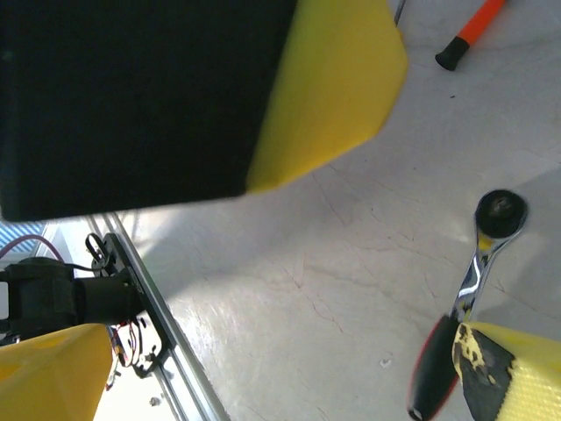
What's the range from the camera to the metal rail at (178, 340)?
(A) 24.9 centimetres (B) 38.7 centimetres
B
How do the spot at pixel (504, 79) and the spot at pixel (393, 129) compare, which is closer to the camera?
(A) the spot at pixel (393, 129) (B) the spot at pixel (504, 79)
B
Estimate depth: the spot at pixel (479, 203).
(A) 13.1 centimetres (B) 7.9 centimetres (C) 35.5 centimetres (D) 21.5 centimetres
D
